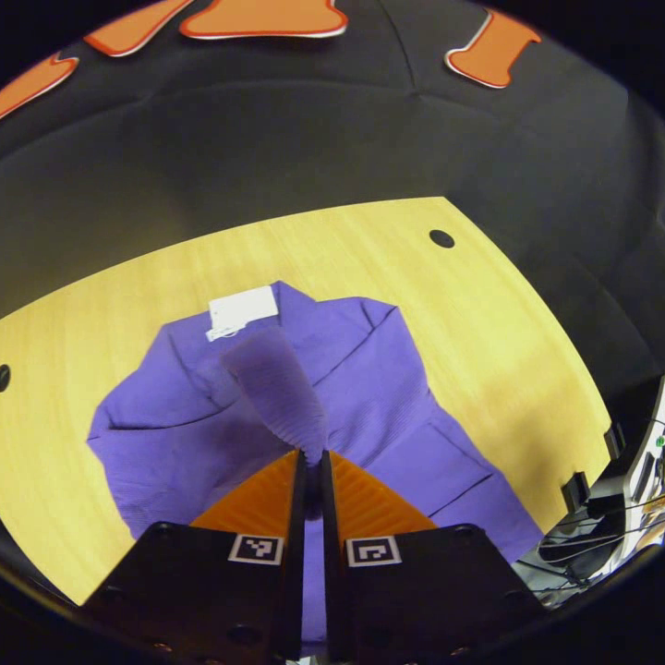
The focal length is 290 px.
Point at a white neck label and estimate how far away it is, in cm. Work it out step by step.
Pixel: (242, 311)
Edges: (211, 321), (275, 303)
Span in the image = √((275 − 211)² + (321 − 303)²) = 66 px
Real span ≈ 9.2 cm
Depth = focal length × real span ÷ span in the image = 290 × 9.2 ÷ 66 = 40.4 cm
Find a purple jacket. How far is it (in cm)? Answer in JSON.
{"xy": [370, 389], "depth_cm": 34.5}
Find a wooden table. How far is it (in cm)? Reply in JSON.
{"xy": [482, 314], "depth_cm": 41.7}
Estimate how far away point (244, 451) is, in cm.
28.4
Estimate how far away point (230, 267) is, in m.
0.430
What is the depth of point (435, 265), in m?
0.460
